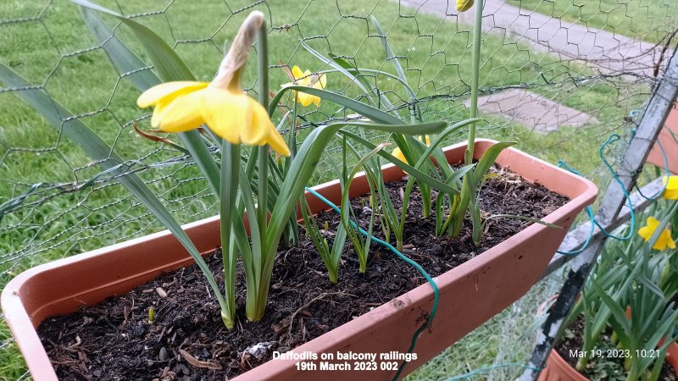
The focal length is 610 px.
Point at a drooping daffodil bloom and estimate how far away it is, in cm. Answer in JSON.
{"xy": [214, 104], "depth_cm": 35.8}
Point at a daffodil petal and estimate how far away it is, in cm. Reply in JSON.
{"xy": [168, 91], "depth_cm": 36.6}
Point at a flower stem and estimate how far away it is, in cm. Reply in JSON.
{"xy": [262, 149], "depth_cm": 48.9}
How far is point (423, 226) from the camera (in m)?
0.730
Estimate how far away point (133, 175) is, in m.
0.509
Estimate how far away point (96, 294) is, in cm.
58.1
